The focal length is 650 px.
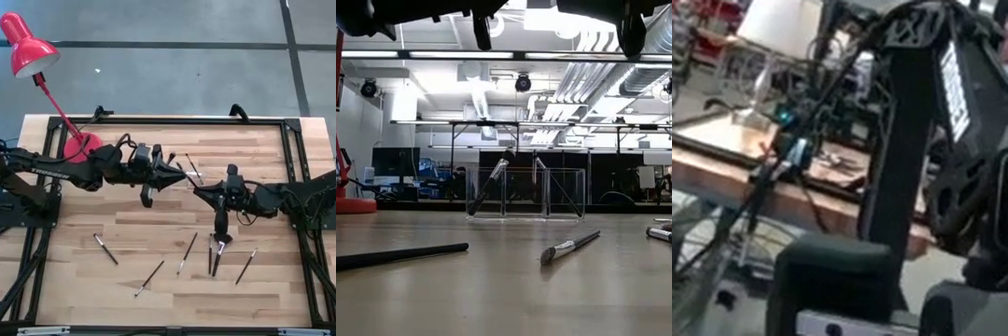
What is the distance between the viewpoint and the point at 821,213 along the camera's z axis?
153.4 cm

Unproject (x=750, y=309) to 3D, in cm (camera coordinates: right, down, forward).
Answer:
(-30.0, 49.3, 232.3)

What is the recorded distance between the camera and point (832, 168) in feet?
6.016

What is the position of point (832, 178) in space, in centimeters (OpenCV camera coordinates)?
(-1.4, 2.7, 171.2)

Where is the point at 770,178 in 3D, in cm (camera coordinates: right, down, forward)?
(-15.3, 2.6, 157.7)

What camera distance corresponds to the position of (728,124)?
2.101m

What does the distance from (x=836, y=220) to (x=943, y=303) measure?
133.2cm

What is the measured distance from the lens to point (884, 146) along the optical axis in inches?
21.35

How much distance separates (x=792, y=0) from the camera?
223.9cm

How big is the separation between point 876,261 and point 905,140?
1.052 ft

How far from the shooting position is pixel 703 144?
176.0 cm

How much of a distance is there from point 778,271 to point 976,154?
0.173 m

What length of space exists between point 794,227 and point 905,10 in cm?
112.5

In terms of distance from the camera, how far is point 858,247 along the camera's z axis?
9.16 inches

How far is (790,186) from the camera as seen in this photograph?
163.1cm

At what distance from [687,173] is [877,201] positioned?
1107 mm

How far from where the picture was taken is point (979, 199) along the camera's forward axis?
0.317 meters
